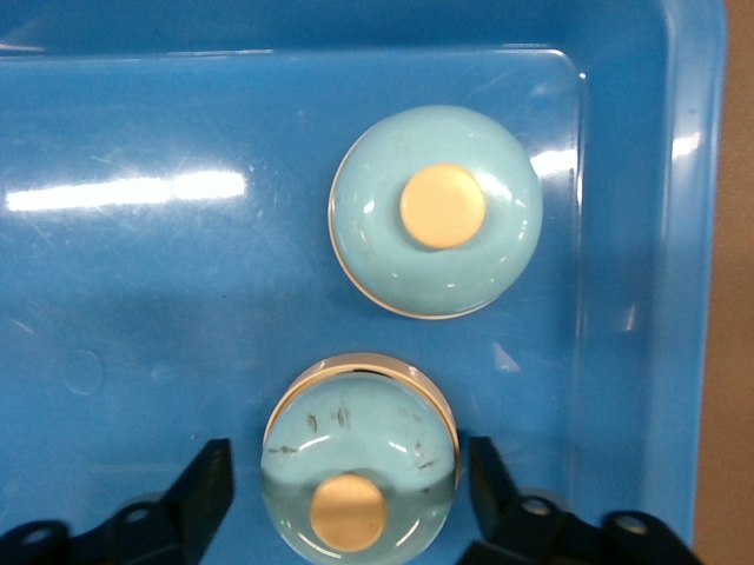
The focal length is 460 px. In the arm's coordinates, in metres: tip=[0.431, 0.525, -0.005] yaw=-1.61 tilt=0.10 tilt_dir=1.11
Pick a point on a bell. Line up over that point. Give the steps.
Bell: pixel (359, 453)
Going straight down, the gripper lands at: (349, 450)
Offset right in the picture ≈ 0.010 m
Offset up in the picture ≈ 0.019 m
Picture right, in the arm's axes = (cos(yaw), sin(yaw)) = (cos(-1.61), sin(-1.61)) = (-0.039, -0.999)
Picture up, in the arm's axes = (-sin(yaw), cos(yaw)) = (0.999, -0.039)
Move = offset right × picture right + offset up × picture up = 0.010 × (-0.039, -0.999) + 0.019 × (0.999, -0.039) = (0.019, -0.011) m
Target = tip + move = (0.431, 0.525) + (0.019, -0.011) = (0.450, 0.514) m
Distance to move = √(0.019² + (-0.011)²) = 0.022 m
Lined up before the move (within 0.02 m)? 0.022 ≥ 0.02, so no
